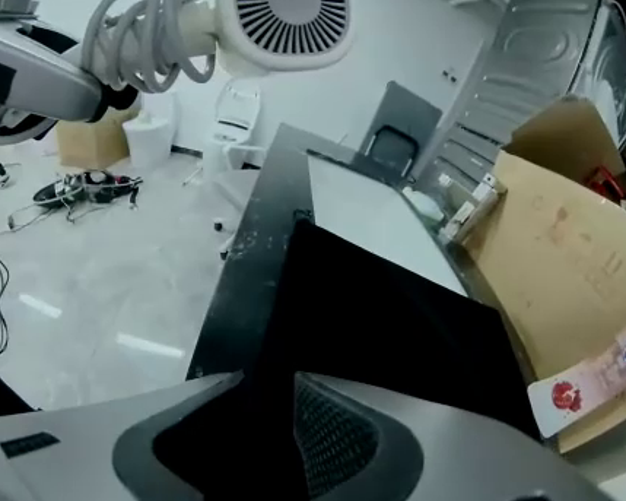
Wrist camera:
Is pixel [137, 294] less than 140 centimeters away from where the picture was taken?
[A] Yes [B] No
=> A
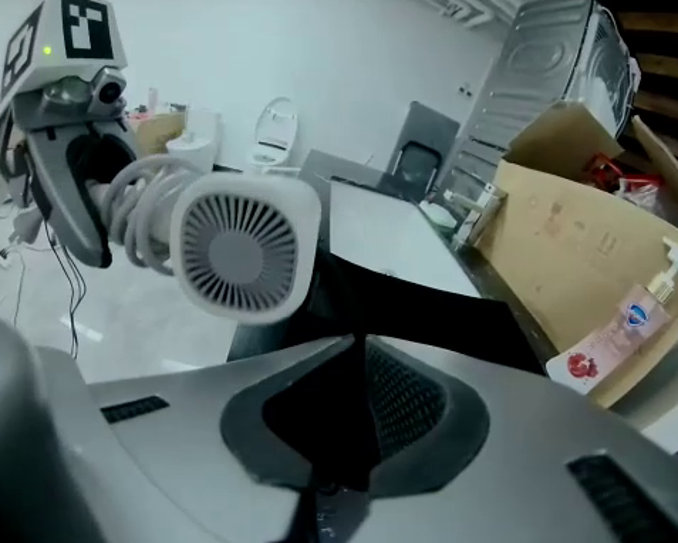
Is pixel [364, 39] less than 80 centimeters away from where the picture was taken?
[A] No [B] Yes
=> A
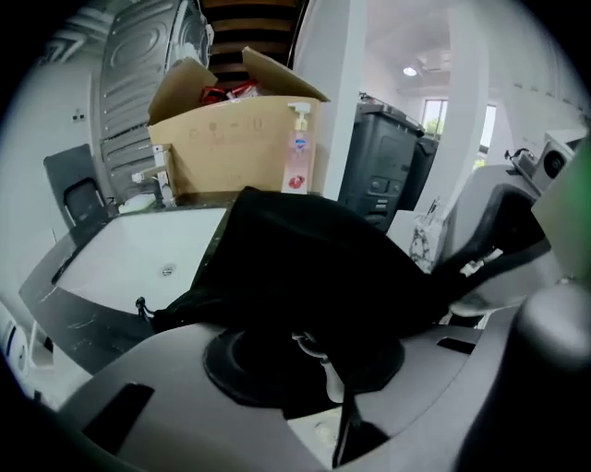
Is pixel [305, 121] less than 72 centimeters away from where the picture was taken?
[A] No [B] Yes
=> B
